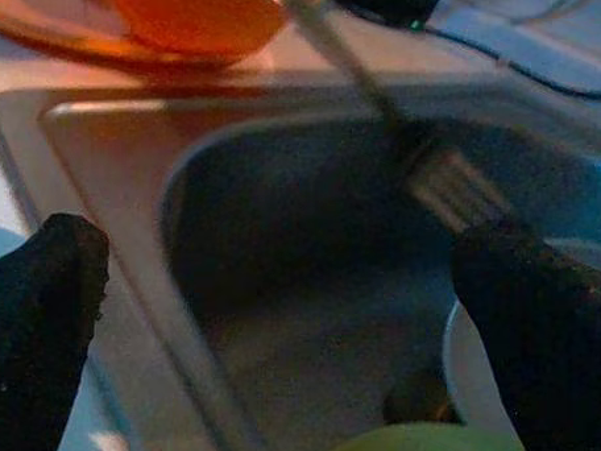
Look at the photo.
[request] Tell me the distance between the camera and the spot at pixel <376, 420>. (in inches)
[reply] About 14.9 in
[request] How far does the spot at pixel <218, 384> lie from the point of view of this shot? (in inches)
[reply] About 5.6 in
[request] Work out how far the spot at pixel <589, 318> is from the spot at pixel <44, 426>. (in inches)
[reply] About 2.9 in
[request] Give me the range from the camera to the spot at pixel <257, 148>. (in inches)
[reply] About 11.4 in
[request] How far is the spot at pixel <44, 426> from me, looking through this camera? (in inches)
[reply] About 2.8 in
